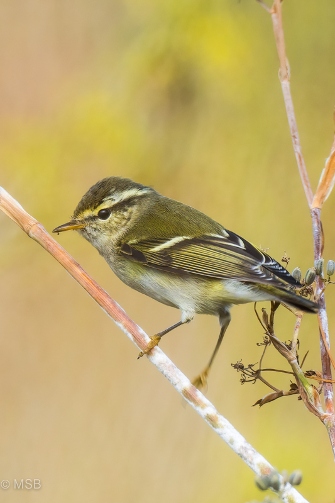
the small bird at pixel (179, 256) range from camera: 9 inches
